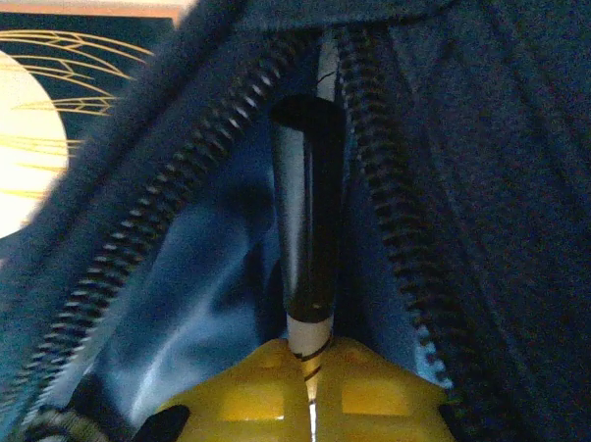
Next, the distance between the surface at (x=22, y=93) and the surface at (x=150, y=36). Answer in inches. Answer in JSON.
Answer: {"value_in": 7.2}
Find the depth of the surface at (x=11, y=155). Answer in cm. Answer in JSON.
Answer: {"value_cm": 50.7}
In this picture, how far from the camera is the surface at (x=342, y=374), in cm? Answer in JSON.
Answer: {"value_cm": 7.3}
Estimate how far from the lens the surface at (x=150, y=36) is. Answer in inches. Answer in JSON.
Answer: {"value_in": 21.6}
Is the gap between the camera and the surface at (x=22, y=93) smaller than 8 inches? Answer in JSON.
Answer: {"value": false}
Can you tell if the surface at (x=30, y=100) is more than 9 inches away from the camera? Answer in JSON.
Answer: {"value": true}
